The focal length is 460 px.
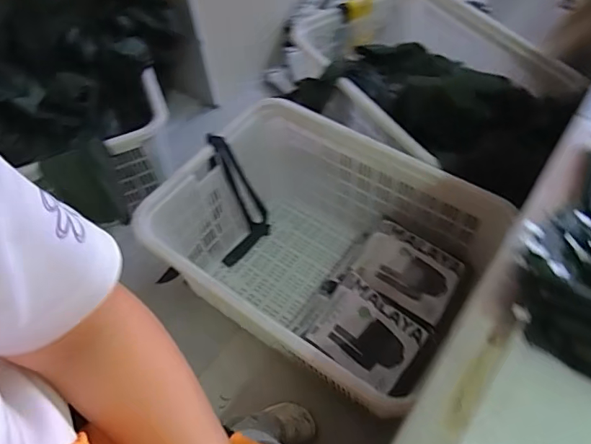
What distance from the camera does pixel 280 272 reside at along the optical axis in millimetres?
1465

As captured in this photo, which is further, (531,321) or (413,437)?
(531,321)

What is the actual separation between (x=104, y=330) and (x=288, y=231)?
49.68 inches

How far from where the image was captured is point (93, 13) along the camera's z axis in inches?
57.86

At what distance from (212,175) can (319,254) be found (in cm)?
43.6

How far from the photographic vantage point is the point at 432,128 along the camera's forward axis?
1251 millimetres

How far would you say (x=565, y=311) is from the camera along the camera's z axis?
0.46 meters

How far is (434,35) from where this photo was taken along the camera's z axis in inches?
70.11

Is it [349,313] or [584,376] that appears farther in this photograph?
[349,313]

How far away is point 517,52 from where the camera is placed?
5.659 feet

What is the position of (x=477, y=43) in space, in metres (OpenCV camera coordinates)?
(0.695, -0.681, 1.759)

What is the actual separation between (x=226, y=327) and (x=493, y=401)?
0.96 meters

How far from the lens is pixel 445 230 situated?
4.143 ft

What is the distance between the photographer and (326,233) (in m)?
1.51

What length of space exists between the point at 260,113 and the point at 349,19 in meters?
0.58

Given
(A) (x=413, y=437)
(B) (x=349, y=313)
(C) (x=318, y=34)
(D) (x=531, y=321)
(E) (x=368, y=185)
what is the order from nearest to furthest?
(A) (x=413, y=437) < (D) (x=531, y=321) < (B) (x=349, y=313) < (E) (x=368, y=185) < (C) (x=318, y=34)

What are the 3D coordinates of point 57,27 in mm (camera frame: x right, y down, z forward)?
(-739, -602, 1428)

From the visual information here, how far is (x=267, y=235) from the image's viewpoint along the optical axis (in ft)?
5.04

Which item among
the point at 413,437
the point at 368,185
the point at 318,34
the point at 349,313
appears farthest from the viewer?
the point at 318,34

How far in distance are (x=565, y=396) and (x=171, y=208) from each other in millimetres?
996

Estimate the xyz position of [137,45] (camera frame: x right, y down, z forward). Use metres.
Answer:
(-0.501, -0.560, 1.459)

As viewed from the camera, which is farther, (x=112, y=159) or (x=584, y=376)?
(x=112, y=159)

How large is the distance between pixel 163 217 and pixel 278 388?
555mm
